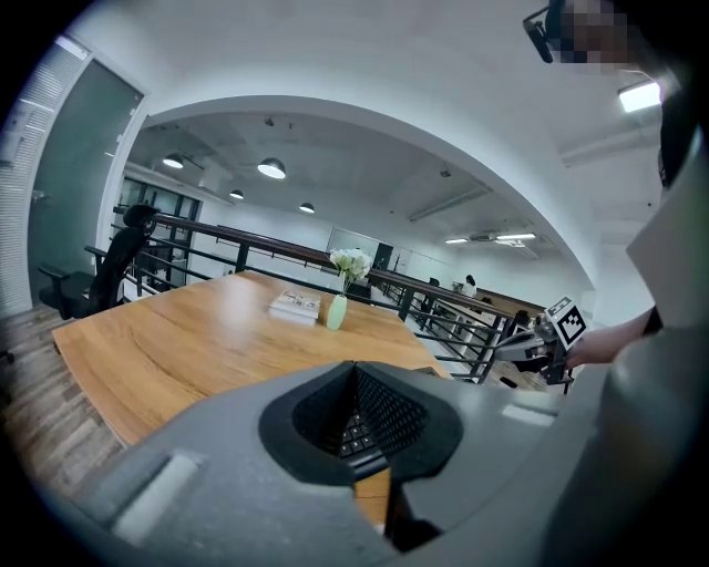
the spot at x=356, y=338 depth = 592 millimeters.
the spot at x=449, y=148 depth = 1095 millimeters.
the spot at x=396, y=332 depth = 760 millimeters.
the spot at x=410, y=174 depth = 3509 millimeters.
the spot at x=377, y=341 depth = 612 millimeters.
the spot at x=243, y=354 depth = 319 millimeters.
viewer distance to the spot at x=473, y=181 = 2862 millimeters.
